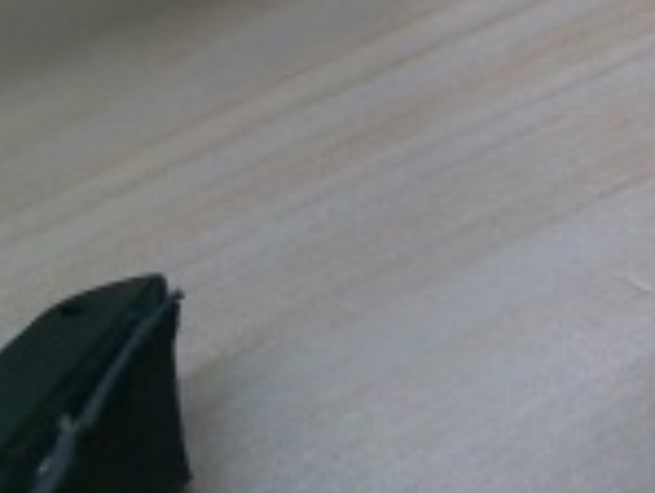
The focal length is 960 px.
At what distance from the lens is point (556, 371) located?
11.0 cm

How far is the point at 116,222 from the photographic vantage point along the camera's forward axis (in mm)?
123

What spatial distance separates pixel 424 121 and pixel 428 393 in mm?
39

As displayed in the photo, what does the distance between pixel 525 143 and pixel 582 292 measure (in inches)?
0.90

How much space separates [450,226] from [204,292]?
1.24 inches

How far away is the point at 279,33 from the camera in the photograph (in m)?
0.137

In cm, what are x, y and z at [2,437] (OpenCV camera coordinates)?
(-2.2, 1.3, 6.7)

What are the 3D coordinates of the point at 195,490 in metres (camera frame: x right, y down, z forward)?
(-0.014, 0.027, 0.106)

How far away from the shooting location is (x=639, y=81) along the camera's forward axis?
5.13 inches

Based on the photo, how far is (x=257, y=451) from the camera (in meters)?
0.108

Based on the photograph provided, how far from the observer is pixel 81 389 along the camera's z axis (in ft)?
0.247

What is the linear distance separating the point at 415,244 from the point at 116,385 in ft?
0.167

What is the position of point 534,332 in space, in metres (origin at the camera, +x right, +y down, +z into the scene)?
(0.025, 0.010, 0.113)

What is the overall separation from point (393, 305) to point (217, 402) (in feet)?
0.077

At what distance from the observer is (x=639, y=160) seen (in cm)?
12.4

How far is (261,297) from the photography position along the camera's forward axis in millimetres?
117

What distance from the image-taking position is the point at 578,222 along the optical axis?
12.0 centimetres
